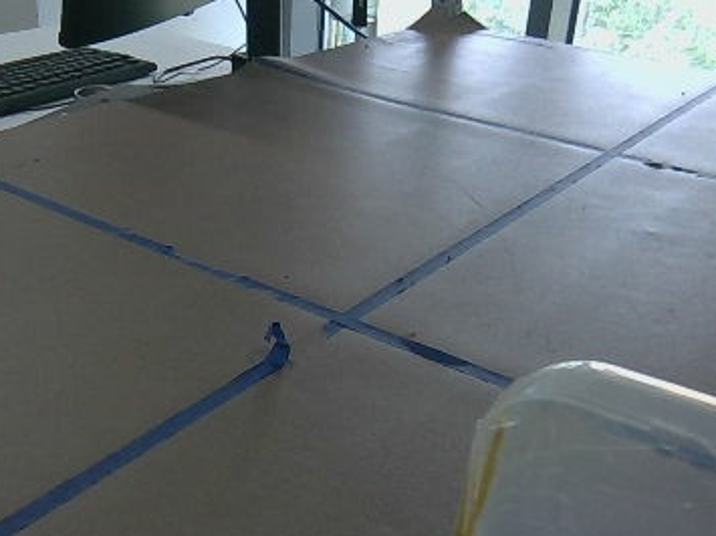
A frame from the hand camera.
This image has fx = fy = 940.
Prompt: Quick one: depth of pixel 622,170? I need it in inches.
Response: 31.2 in

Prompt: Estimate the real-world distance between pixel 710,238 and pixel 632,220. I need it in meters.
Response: 0.055 m

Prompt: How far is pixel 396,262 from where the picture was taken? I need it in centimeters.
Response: 59.2 cm

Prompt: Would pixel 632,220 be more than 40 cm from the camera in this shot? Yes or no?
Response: Yes

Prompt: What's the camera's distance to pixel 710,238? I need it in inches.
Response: 26.2 in

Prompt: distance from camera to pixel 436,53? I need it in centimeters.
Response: 114.4 cm

